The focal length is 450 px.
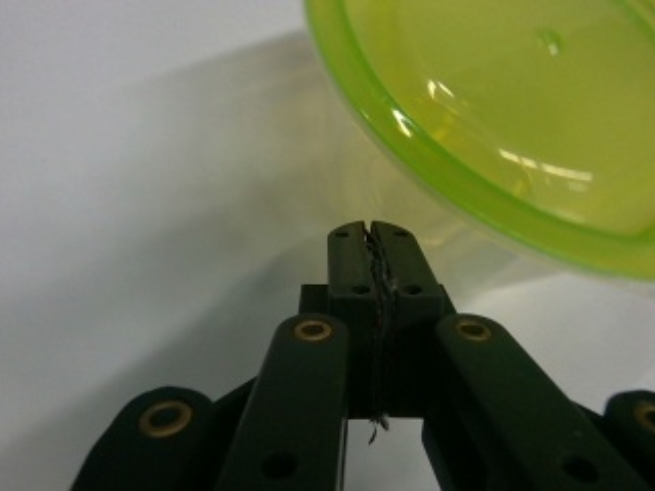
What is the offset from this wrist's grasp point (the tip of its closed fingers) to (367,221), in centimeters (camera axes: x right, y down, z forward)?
(0.3, -1.5, 2.0)

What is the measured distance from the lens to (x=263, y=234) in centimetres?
13.2

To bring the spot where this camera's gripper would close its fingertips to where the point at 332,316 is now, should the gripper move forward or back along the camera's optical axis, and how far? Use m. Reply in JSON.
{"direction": "back", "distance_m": 0.034}

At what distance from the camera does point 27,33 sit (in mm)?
140

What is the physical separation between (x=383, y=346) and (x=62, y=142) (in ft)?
0.361

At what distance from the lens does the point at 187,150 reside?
135 millimetres

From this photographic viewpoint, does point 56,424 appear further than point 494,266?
No

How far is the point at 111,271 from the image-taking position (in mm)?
118

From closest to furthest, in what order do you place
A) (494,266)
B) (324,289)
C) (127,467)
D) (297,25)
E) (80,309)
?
1. (127,467)
2. (324,289)
3. (80,309)
4. (494,266)
5. (297,25)

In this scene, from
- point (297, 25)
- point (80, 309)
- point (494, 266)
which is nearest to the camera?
point (80, 309)

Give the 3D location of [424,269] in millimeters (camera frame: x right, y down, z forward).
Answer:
(19, 5, 88)

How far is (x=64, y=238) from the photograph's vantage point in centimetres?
11.8

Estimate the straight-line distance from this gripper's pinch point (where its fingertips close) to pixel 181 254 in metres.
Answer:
0.051

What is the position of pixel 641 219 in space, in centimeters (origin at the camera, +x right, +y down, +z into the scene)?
(11.5, -0.9, 16.2)

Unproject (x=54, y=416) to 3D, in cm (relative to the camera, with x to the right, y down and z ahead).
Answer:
(-6.5, 4.1, 10.5)

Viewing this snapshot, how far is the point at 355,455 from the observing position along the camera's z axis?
0.328 feet

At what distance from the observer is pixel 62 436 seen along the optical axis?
0.340 feet

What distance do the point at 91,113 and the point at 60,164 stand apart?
0.019 meters

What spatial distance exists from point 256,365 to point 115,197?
0.061m

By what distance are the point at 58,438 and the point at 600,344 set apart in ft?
0.499

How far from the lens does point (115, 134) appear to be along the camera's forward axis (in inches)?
5.18

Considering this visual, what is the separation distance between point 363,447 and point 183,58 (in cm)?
13.1

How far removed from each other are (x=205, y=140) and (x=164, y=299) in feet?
0.168

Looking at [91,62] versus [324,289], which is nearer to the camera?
[324,289]

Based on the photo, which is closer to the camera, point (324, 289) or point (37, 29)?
point (324, 289)

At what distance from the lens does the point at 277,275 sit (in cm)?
12.9

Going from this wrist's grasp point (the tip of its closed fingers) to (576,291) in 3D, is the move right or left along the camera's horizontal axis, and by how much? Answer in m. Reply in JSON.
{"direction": "right", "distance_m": 0.068}
